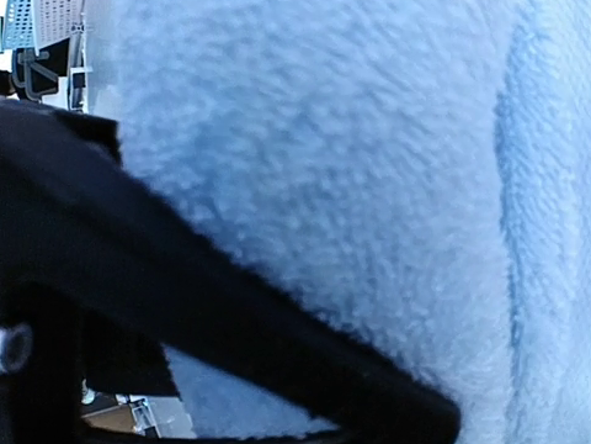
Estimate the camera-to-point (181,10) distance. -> 4.1 centimetres.
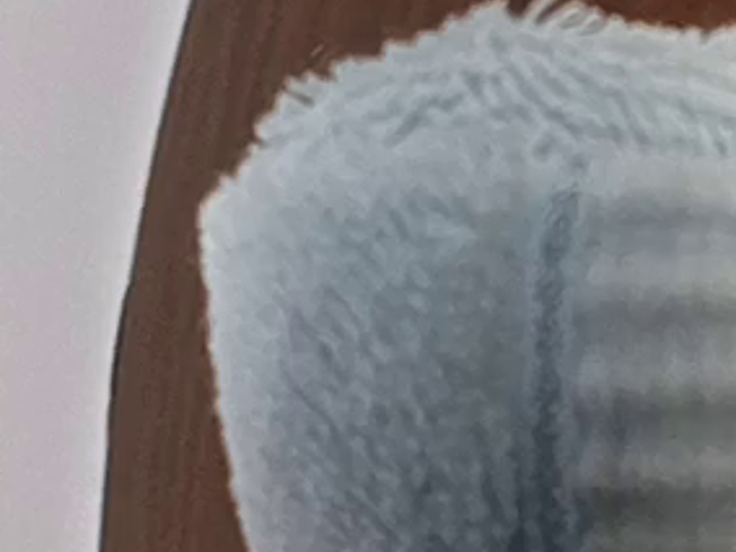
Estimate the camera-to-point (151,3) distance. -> 50.0 centimetres.
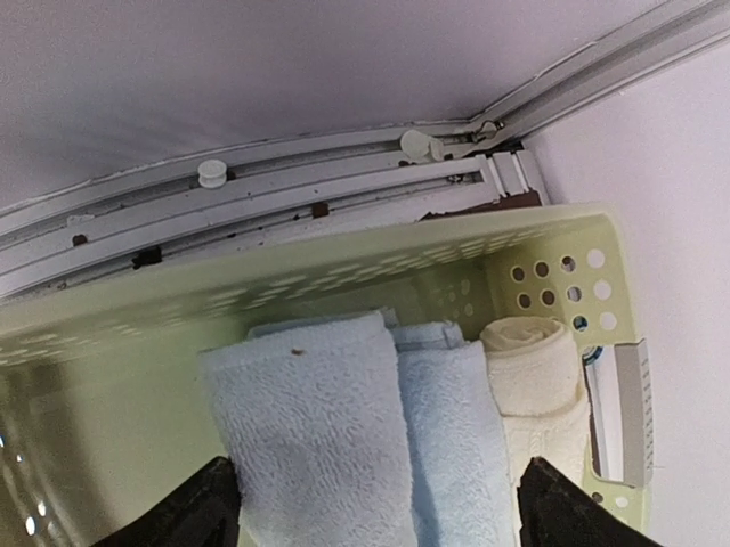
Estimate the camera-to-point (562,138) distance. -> 25.5 centimetres.
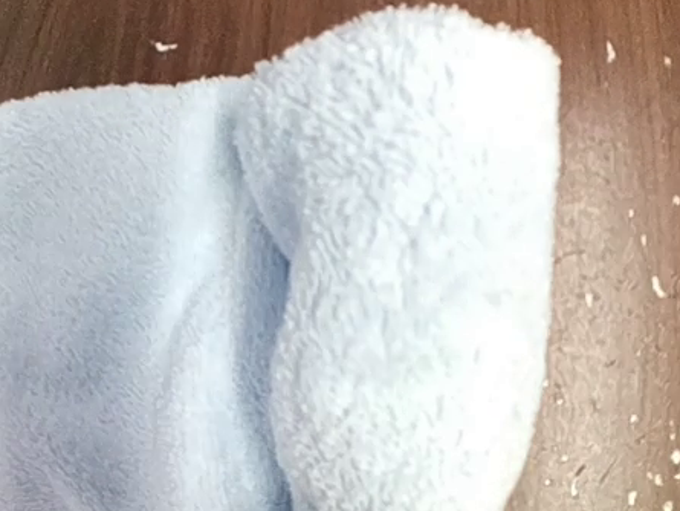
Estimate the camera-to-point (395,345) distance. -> 6.9 centimetres.
